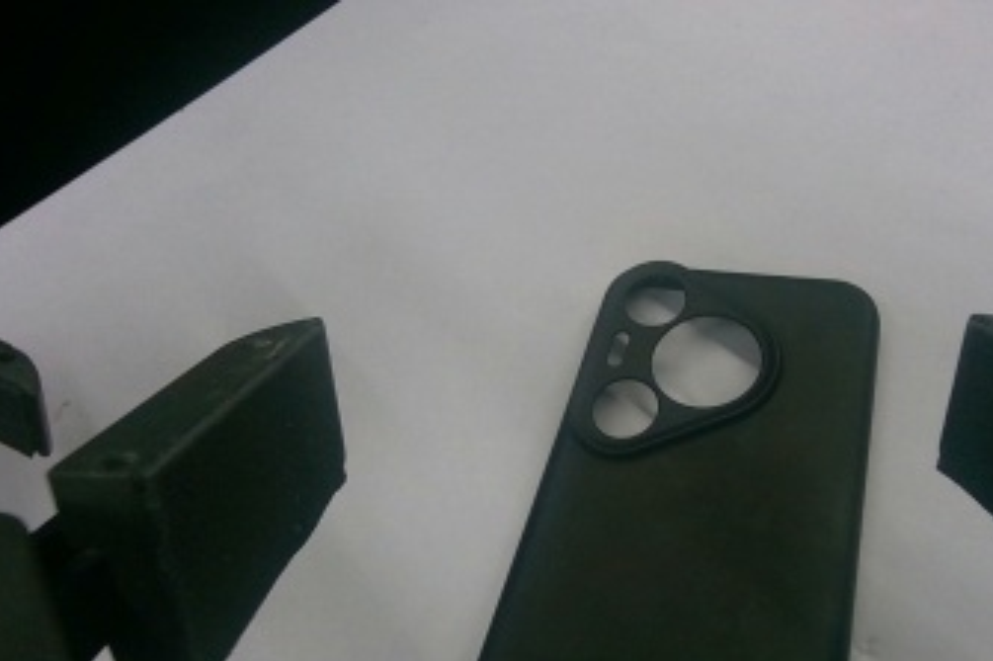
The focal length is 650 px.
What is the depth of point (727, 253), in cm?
20.3
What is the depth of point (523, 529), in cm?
16.1
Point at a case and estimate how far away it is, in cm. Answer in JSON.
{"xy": [724, 520], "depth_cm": 14.7}
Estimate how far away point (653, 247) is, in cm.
21.1
